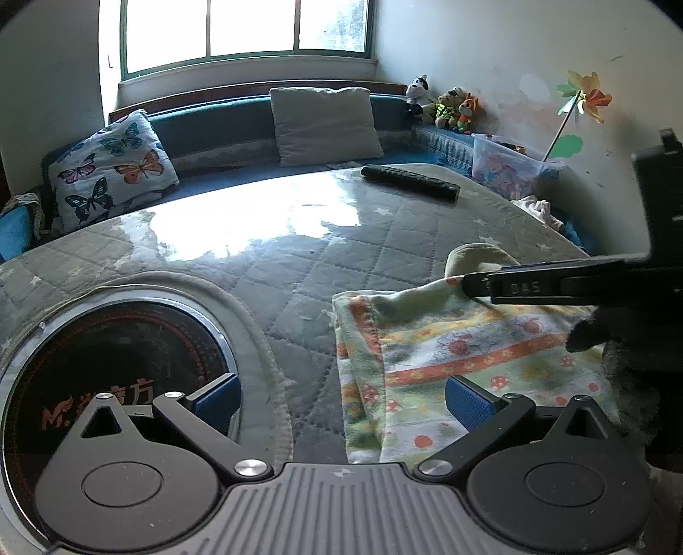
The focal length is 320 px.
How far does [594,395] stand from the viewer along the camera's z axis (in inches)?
6.48

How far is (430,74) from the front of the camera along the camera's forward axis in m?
1.74

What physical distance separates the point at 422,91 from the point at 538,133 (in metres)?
0.89

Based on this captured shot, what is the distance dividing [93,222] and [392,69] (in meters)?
2.37

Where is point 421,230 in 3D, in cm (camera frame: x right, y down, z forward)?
(9.5, -8.5, 37.4)

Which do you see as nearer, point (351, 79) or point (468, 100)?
point (468, 100)

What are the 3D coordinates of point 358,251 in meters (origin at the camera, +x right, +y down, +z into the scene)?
(0.014, -0.051, 0.330)

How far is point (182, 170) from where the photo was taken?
1416 mm

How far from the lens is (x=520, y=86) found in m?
1.21

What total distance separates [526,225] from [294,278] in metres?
0.36

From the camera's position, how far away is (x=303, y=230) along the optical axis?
359 mm

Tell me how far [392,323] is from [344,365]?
0.155 ft

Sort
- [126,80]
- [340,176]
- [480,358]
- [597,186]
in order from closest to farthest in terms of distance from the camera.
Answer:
[480,358] → [340,176] → [597,186] → [126,80]

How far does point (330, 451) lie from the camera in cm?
16.8

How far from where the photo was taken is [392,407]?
0.17m

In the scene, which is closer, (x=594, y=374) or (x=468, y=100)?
(x=594, y=374)

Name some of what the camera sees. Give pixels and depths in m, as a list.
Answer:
- small patterned garment (461, 353): 0.200 m
- white walls (490, 47): 1.245 m
- blue bench sofa (205, 133): 1.405 m
- quilted counter (265, 265): 0.304 m
- butterfly cushion (109, 168): 1.064 m

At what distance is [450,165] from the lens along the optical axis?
5.300ft
